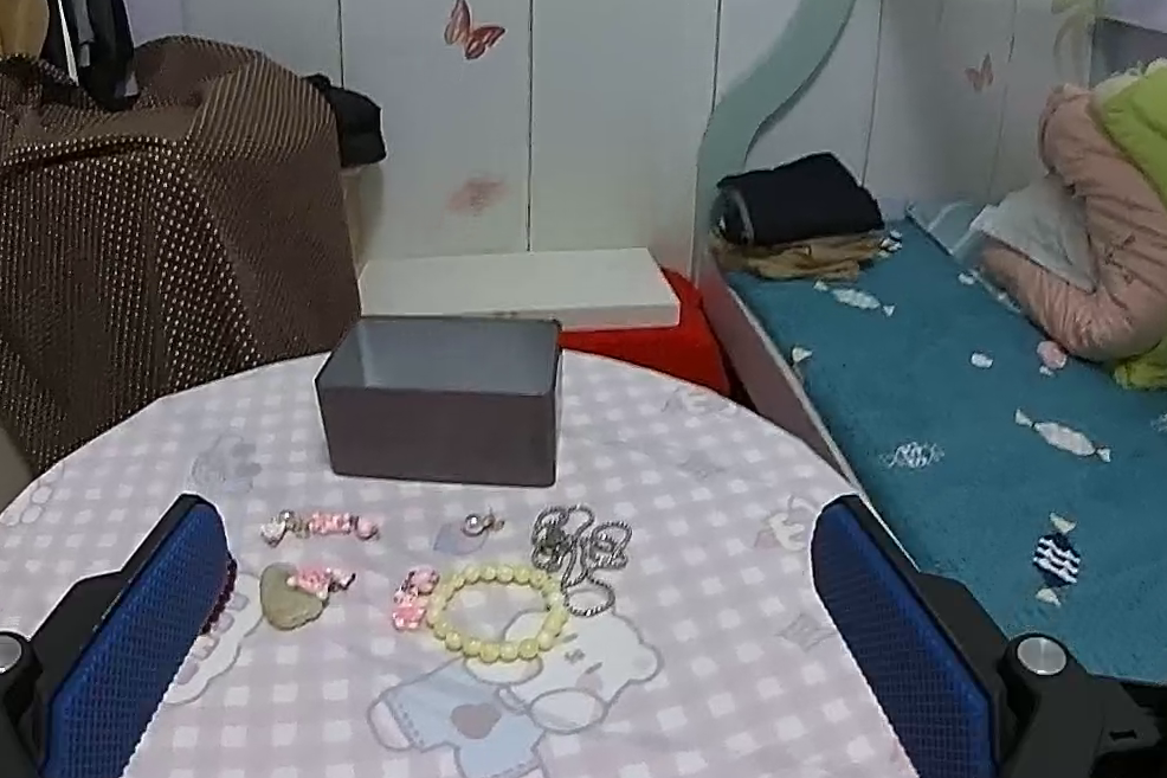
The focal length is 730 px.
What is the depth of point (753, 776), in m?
0.24
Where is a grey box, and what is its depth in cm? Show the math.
Pixel: (430, 400)
Edges: (317, 396), (558, 404)
Size in pixels = √((558 − 317)² + (404 − 396)²) = 241 px
Physical size ≈ 14.3 cm
Distance from the camera = focal length × physical size ÷ size in pixels = 730 × 14.3 ÷ 241 = 43.3 cm
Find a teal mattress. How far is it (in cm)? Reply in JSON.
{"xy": [909, 384], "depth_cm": 101.1}
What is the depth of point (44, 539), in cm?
37.4
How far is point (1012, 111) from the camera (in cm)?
149.8
